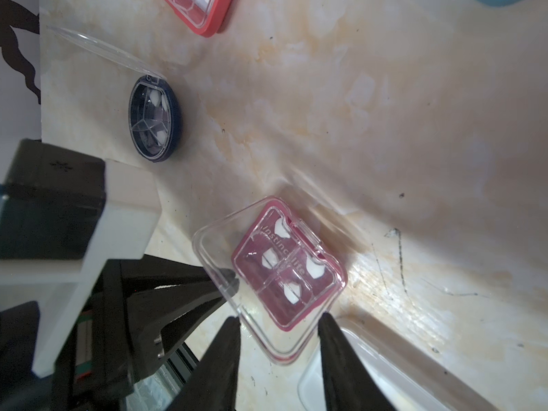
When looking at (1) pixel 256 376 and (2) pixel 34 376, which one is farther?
(1) pixel 256 376

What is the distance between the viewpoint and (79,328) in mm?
121

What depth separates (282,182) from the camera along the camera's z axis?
0.552 ft

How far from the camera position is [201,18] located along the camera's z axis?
6.69 inches

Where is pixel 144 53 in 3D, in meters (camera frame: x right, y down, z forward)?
(-0.132, -0.145, 0.236)

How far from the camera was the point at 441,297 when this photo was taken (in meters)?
0.124

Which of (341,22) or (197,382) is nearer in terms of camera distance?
(197,382)

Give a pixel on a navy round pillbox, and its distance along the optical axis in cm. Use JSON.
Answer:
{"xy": [156, 122], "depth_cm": 22.2}

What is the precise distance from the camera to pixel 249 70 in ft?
0.555

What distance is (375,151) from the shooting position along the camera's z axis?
13.1 centimetres

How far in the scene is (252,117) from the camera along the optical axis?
174mm

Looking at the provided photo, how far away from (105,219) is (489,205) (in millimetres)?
166

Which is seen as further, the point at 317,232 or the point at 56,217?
the point at 317,232

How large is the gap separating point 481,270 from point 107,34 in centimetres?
40.2

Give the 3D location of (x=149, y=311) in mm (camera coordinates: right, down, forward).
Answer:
(-71, 57, 136)

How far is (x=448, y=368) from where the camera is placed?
0.127m

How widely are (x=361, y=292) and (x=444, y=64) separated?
0.412 feet
